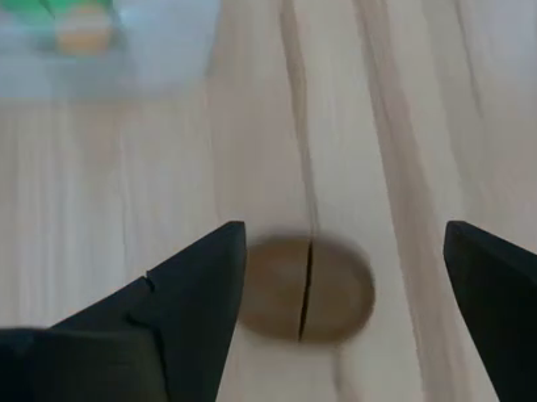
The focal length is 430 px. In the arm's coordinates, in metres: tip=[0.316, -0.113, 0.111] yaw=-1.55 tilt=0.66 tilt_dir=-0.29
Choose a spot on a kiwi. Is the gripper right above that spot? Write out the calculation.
Kiwi: at (309, 289)
Spot straight below the gripper: (294, 263)
Offset right in the image ~ 0.006 m
Offset up in the image ~ -0.011 m
Image right, in the arm's axes = (cos(yaw), sin(yaw)) = (cos(-1.55), sin(-1.55)) = (0.021, -1.000)
Image up, in the arm's axes = (-sin(yaw), cos(yaw)) = (1.000, 0.021)
Move = offset right * image right + offset up * image up = 0.006 * (0.021, -1.000) + (-0.011) * (1.000, 0.021) = (-0.011, -0.006) m
Goal = tip + move = (0.316, -0.113) + (-0.011, -0.006) = (0.305, -0.119) m
Length of the move = sqrt((-0.011)**2 + (-0.006)**2) = 0.013 m
Lined up (within 0.02 m)? 0.013 < 0.02, so yes
